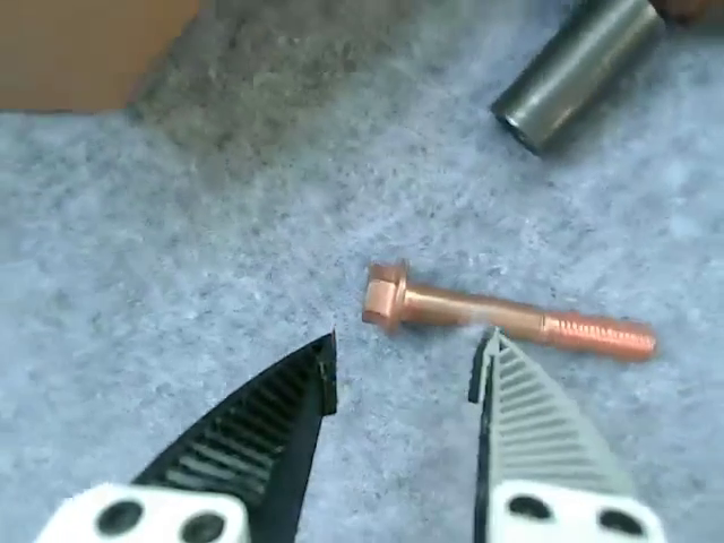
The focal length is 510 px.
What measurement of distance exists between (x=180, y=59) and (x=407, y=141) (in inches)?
2.36

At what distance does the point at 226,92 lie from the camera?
0.419 ft

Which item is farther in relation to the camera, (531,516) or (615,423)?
(615,423)

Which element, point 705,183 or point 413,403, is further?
point 413,403

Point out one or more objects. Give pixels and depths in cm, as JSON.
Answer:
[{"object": "grey carpet", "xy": [227, 226], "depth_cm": 13.7}, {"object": "copper bolt", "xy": [498, 318], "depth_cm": 13.0}]

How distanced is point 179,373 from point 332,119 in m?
0.086

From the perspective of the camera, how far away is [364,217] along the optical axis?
0.132 meters

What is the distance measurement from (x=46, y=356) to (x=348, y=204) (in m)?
0.104

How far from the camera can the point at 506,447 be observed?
0.085 m

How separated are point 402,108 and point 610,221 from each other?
0.189 feet

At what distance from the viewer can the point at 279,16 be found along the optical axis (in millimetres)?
122

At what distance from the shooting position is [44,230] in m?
0.144

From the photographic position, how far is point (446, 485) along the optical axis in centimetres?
15.1

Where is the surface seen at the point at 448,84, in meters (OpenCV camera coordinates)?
(0.020, -0.044, 0.121)

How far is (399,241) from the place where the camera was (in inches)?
5.22

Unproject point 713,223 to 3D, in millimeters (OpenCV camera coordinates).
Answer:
(84, -11, 122)

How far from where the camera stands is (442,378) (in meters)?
0.141
